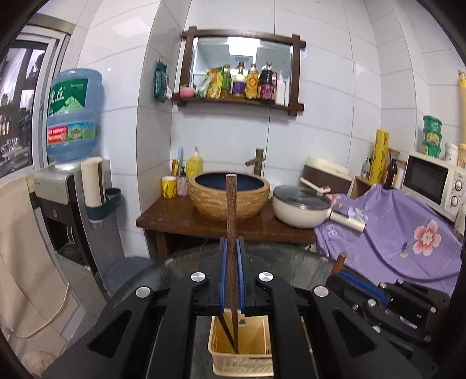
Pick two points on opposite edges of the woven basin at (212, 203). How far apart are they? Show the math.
True size ~ 33.9 cm
Edge pixels: (189, 193), (267, 199)
Apparent size = sqrt((267 - 189)**2 + (199 - 193)**2) = 78 px
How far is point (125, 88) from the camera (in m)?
0.562
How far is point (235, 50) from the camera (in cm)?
83.2
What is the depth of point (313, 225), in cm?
71.8
